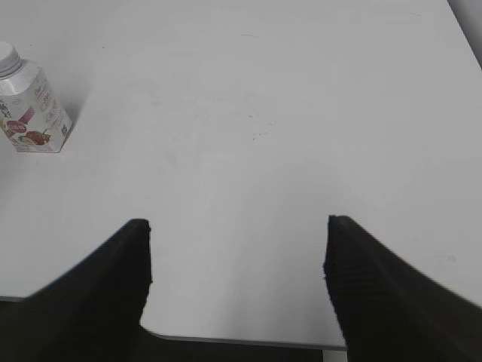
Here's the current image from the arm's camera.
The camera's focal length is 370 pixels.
**Question:** What's the lateral misalignment of the bottle relative to the jaws?
Options: left 8.5 inches | right 8.5 inches
**Answer:** left 8.5 inches

**Question:** how far forward along the tool axis is the bottle relative to the finger tips
Options: 11.5 inches | 5.2 inches | 7.7 inches
**Answer:** 11.5 inches

